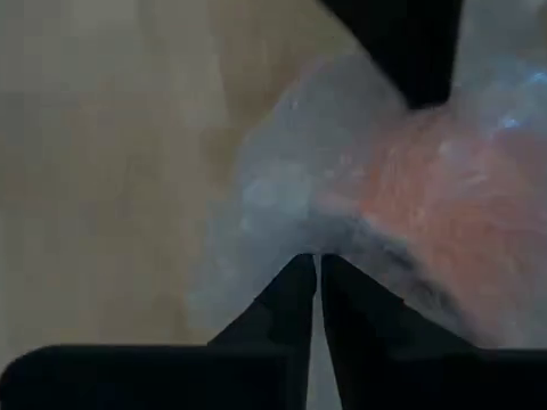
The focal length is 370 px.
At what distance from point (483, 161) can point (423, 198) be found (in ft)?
0.13

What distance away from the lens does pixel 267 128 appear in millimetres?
189

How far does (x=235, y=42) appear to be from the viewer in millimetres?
209

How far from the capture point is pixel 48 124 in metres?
0.18

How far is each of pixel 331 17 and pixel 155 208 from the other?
147 mm

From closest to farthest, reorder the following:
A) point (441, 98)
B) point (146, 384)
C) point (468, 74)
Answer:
point (146, 384), point (441, 98), point (468, 74)

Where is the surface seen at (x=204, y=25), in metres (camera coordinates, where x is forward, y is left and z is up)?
(0.211, 0.039, 0.102)

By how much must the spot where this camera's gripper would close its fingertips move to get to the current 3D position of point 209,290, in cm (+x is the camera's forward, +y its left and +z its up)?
(5.5, 4.1, -1.9)

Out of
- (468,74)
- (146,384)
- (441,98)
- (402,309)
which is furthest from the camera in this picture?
(468,74)

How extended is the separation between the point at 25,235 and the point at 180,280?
71mm

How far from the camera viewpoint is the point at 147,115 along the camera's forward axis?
190 millimetres

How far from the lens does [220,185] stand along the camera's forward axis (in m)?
0.18

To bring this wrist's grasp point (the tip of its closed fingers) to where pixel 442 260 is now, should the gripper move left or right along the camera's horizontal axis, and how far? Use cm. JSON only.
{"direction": "right", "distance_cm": 5.7}

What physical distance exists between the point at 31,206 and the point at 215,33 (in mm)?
132

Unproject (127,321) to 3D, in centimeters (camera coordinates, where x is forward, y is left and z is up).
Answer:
(15.7, 6.2, -5.0)

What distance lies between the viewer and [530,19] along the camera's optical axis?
8.52 inches

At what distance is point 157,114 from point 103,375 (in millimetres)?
174

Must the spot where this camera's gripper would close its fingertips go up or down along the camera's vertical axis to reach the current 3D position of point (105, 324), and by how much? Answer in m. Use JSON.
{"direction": "down", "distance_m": 0.031}

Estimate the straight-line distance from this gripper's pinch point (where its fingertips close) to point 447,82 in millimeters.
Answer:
80

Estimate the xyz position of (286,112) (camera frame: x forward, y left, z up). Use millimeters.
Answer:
(191, -7, 48)

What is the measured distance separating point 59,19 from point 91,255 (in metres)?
0.14

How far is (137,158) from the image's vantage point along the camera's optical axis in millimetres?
182

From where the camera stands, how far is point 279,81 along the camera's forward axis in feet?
0.66

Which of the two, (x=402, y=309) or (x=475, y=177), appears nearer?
(x=402, y=309)

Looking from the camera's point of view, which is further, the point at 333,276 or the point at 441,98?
the point at 441,98

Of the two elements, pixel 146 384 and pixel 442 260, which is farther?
pixel 442 260

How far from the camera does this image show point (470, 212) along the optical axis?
0.16 m
